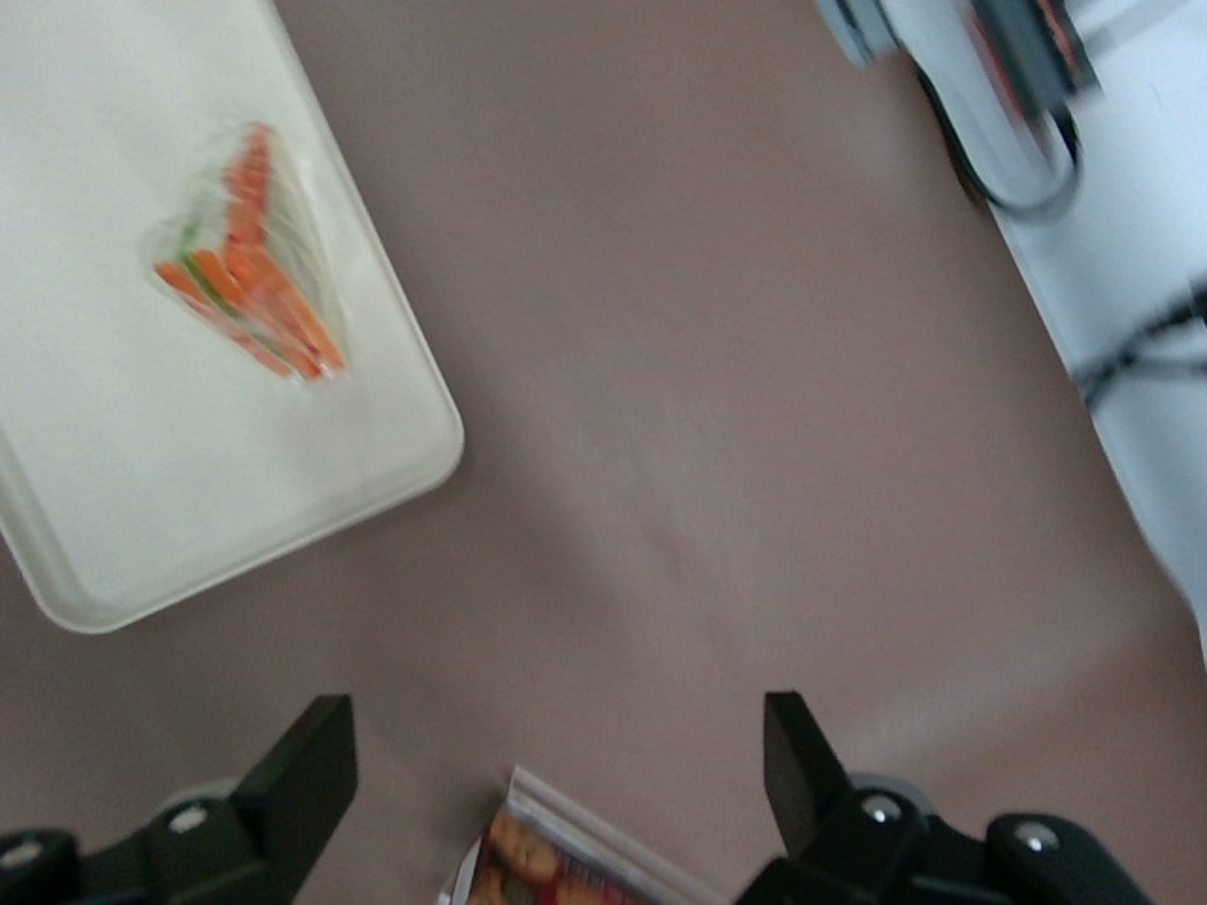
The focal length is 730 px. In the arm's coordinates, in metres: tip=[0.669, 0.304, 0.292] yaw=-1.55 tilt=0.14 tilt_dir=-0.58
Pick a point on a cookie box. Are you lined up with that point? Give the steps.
Cookie box: pixel (547, 868)
Where the gripper would land: (561, 533)
Offset right in the picture ≈ -0.012 m
Offset up in the picture ≈ -0.198 m
Picture right, in the arm's axes = (cos(yaw), sin(yaw)) = (cos(-1.55), sin(-1.55)) = (0.021, -1.000)
Picture up, in the arm's axes = (-sin(yaw), cos(yaw)) = (1.000, 0.021)
Move = offset right × picture right + offset up × picture up = -0.012 × (0.021, -1.000) + (-0.198) × (1.000, 0.021) = (-0.198, 0.008) m
Target = tip + move = (0.669, 0.304) + (-0.198, 0.008) = (0.471, 0.312) m
Distance to move = √((-0.198)² + 0.008²) = 0.198 m
Lined up (within 0.02 m)? 0.198 ≥ 0.02, so no
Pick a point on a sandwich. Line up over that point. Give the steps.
Sandwich: pixel (248, 255)
Where the gripper would land: (561, 533)
Offset right in the picture ≈ -0.149 m
Offset up in the picture ≈ 0.149 m
Picture right, in the arm's axes = (cos(yaw), sin(yaw)) = (cos(-1.55), sin(-1.55)) = (0.021, -1.000)
Picture up, in the arm's axes = (-sin(yaw), cos(yaw)) = (1.000, 0.021)
Move = offset right × picture right + offset up × picture up = -0.149 × (0.021, -1.000) + 0.149 × (1.000, 0.021) = (0.146, 0.152) m
Target = tip + move = (0.669, 0.304) + (0.146, 0.152) = (0.815, 0.456) m
Distance to move = √(0.146² + 0.152²) = 0.211 m
Lined up before moving (within 0.02 m)? 0.211 ≥ 0.02, so no
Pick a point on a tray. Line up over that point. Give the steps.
Tray: pixel (112, 472)
Where the gripper would land: (561, 533)
Offset right in the picture ≈ -0.266 m
Offset up in the picture ≈ 0.044 m
Picture right, in the arm's axes = (cos(yaw), sin(yaw)) = (cos(-1.55), sin(-1.55)) = (0.021, -1.000)
Picture up, in the arm's axes = (-sin(yaw), cos(yaw)) = (1.000, 0.021)
Move = offset right × picture right + offset up × picture up = -0.266 × (0.021, -1.000) + 0.044 × (1.000, 0.021) = (0.038, 0.267) m
Target = tip + move = (0.669, 0.304) + (0.038, 0.267) = (0.707, 0.571) m
Distance to move = √(0.038² + 0.267²) = 0.270 m
Lined up before moving (within 0.02 m)? 0.270 ≥ 0.02, so no
